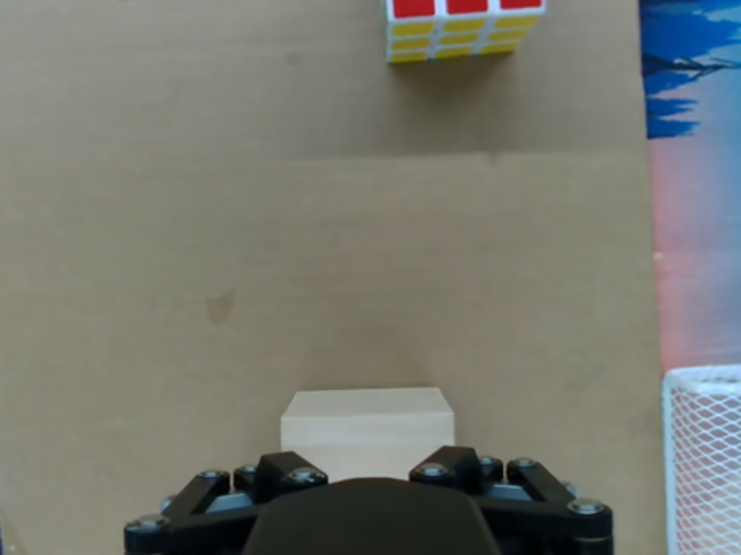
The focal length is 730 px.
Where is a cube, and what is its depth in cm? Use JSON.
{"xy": [458, 13], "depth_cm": 25.4}
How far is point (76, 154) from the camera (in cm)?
31.2
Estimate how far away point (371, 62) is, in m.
0.310
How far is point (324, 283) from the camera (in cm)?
31.5
